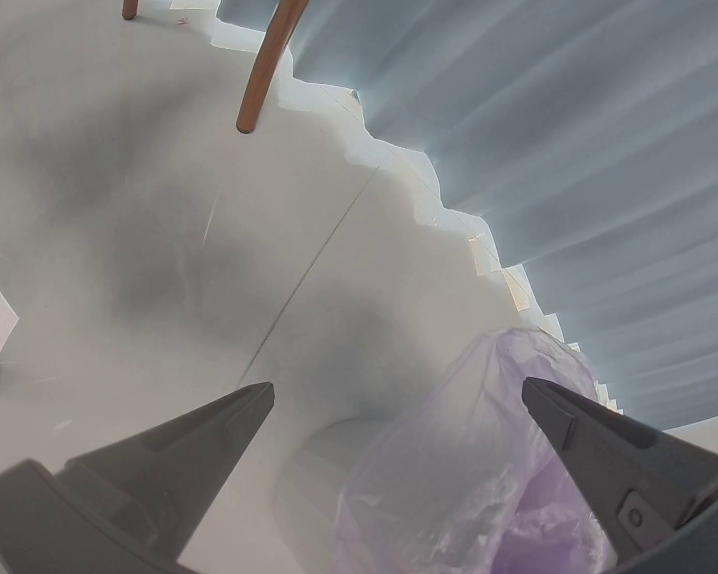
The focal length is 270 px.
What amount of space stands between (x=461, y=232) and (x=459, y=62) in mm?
365

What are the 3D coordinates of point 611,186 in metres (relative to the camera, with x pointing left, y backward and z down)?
(-0.480, -0.353, -0.180)

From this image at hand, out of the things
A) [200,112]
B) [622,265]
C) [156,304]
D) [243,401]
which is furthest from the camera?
[622,265]

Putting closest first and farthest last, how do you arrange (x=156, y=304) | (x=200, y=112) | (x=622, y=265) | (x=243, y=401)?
(x=243, y=401), (x=156, y=304), (x=200, y=112), (x=622, y=265)

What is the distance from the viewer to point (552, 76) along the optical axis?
0.285 m

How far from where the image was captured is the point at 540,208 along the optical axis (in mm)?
481

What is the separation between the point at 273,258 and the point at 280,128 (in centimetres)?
22.0

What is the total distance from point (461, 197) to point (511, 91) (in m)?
0.221

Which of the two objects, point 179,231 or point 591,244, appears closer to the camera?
point 179,231

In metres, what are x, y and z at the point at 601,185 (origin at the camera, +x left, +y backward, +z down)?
(-0.467, -0.369, -0.187)

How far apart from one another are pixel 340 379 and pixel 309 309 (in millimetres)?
94

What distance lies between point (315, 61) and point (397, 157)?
0.251 m

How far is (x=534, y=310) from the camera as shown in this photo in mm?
686

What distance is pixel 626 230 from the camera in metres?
0.422

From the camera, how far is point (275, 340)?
0.297 m

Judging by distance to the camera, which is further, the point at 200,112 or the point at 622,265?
the point at 622,265

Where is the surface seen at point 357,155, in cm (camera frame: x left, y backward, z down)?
(0.7, -45.5, -23.9)

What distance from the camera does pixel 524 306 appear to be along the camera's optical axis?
2.165ft

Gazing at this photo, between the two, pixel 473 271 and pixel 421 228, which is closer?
pixel 421 228

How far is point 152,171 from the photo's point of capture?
25.6 cm

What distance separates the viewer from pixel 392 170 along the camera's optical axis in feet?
1.633

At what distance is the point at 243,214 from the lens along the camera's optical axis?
312 millimetres

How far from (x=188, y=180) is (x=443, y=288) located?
0.436 metres
